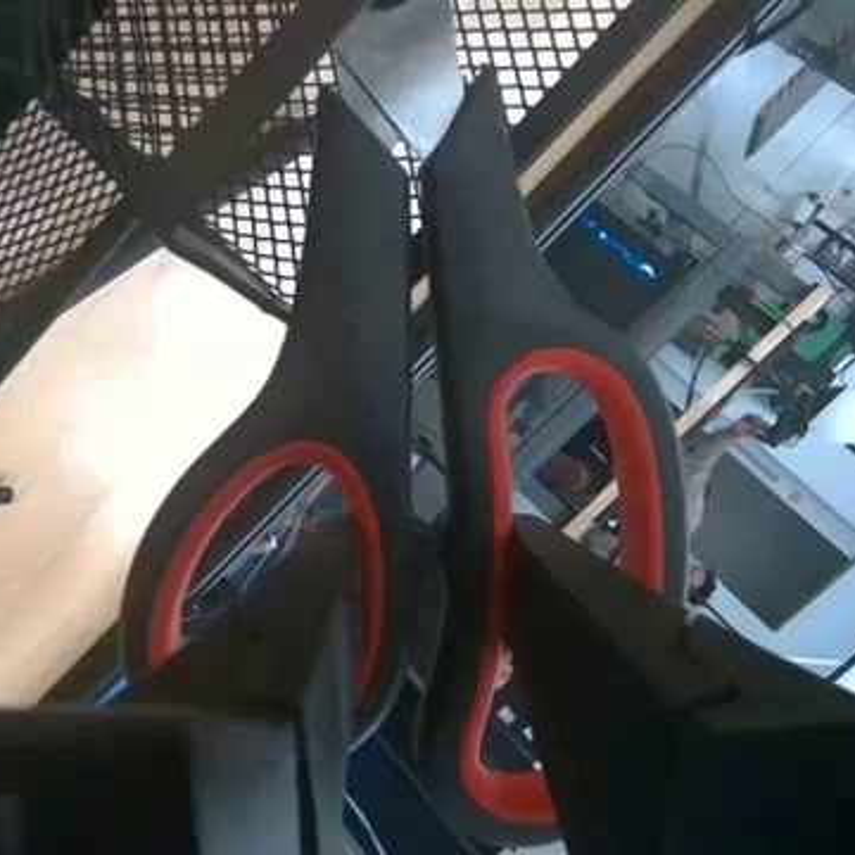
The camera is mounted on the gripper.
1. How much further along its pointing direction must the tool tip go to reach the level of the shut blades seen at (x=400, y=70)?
2.5cm
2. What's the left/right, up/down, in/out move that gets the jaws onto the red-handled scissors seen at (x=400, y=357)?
0.3cm to the left; 2.8cm up; 0.4cm forward
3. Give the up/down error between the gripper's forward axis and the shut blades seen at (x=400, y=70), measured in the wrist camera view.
6.4cm up
